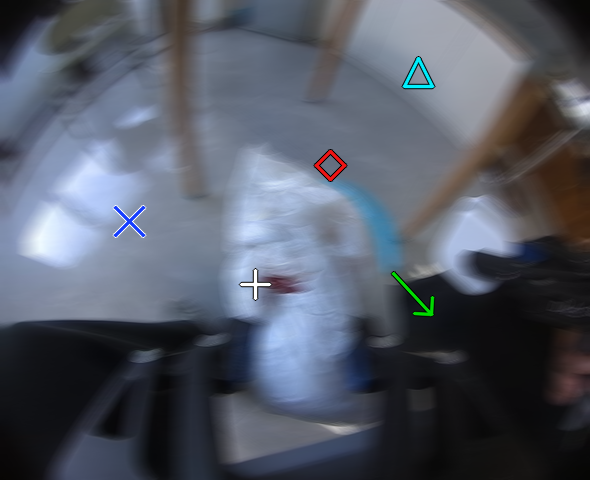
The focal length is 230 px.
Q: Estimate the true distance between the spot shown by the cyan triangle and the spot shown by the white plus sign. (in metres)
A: 1.290 m or so.
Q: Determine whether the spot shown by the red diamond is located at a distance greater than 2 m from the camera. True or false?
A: false
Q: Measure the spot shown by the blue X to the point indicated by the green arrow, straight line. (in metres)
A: Approximately 0.831 m.
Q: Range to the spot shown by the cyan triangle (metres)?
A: It's 0.783 m away.
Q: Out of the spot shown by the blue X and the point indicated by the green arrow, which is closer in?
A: The nearer one is the point indicated by the green arrow.
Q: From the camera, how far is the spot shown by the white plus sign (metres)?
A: It's roughly 0.091 m from the lens.
